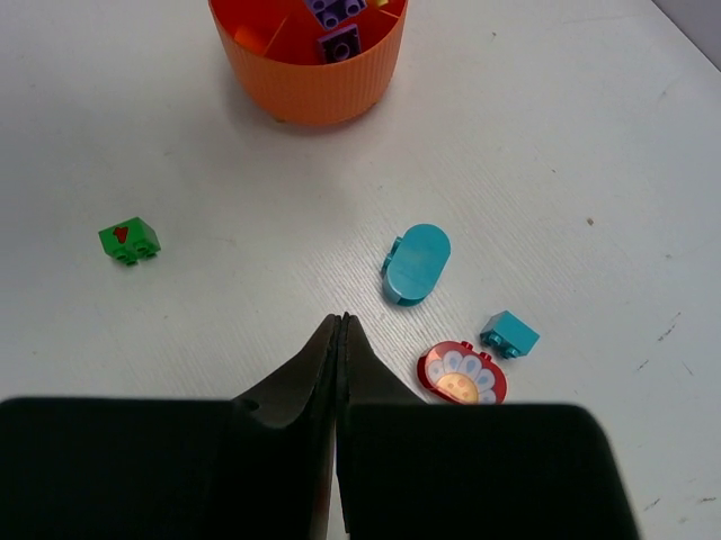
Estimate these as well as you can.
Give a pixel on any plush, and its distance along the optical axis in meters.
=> Can't see any plush
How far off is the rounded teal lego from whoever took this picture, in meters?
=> 0.337
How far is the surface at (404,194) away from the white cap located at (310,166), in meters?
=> Not found
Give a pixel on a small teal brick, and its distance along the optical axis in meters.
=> (509,332), 0.328 metres
